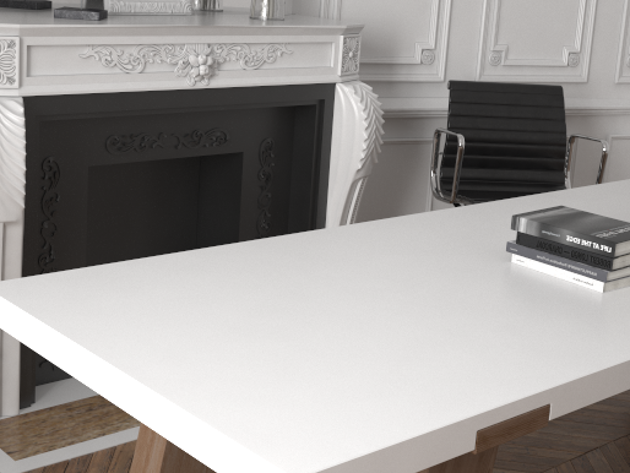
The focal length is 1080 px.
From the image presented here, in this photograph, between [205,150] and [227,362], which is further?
[205,150]

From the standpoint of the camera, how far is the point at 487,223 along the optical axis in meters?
2.73

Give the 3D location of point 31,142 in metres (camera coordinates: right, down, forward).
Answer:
(-0.80, -0.27, 3.05)

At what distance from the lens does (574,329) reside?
2.00m

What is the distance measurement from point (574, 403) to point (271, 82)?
2023 mm

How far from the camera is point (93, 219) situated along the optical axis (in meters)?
3.70

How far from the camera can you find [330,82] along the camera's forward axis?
3737mm

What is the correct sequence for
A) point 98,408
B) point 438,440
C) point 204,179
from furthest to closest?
point 204,179 → point 98,408 → point 438,440

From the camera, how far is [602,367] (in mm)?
1823

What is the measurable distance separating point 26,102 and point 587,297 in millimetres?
1659

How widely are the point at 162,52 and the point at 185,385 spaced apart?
1.84 m

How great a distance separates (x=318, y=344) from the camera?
6.01ft

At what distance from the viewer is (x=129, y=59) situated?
3.21 metres

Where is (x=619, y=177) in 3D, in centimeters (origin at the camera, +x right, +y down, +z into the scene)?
(142, -28, 505)

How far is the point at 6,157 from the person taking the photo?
2.90 metres

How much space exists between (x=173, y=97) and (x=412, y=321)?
5.25 ft

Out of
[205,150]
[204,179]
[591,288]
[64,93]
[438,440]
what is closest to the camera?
[438,440]

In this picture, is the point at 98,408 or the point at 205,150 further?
the point at 205,150

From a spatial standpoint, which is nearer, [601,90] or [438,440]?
[438,440]

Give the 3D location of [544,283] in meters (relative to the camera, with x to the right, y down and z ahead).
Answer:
(0.48, 0.10, 2.26)

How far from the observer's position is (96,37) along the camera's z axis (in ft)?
10.2

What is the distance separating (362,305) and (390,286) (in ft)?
0.48

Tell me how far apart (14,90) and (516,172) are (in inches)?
83.6
